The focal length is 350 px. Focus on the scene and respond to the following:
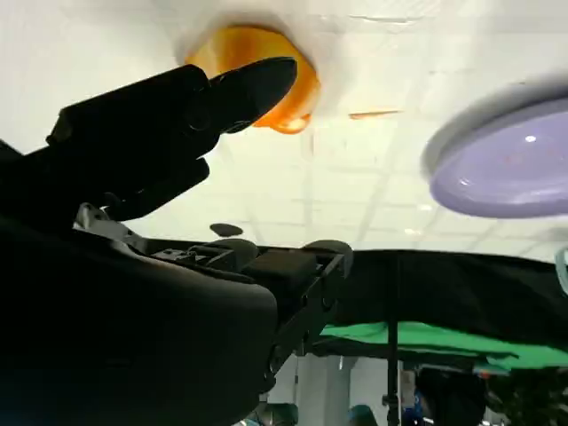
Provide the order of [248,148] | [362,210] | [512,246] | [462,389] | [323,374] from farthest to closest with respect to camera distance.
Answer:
[462,389], [323,374], [512,246], [362,210], [248,148]

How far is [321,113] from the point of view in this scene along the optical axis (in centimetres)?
30.1

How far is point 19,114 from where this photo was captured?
0.339m

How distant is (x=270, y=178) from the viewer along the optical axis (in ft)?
1.374

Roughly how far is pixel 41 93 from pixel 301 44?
0.240m

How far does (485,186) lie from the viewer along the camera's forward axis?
373 mm

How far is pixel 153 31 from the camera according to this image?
239 millimetres

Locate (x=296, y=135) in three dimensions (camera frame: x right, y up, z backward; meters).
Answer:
(0.012, 0.078, -0.334)

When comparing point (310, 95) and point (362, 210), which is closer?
point (310, 95)

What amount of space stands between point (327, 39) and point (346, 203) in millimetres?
256

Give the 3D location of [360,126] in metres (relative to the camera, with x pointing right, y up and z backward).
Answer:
(0.068, 0.081, -0.312)

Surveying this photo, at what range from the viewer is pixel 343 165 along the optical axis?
0.376 metres

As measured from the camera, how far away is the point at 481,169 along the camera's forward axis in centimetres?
34.9

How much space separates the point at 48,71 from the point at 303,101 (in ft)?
0.699

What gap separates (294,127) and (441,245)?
0.417 metres

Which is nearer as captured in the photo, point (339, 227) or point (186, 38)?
point (186, 38)

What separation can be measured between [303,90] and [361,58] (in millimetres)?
47

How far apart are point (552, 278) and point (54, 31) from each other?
116.3cm

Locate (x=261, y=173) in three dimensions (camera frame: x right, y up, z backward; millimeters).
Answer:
(-27, 50, -409)

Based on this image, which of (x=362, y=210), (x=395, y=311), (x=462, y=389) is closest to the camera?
(x=362, y=210)

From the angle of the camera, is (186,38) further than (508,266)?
No

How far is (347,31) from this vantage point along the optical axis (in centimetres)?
22.6

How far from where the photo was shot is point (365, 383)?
1653 mm
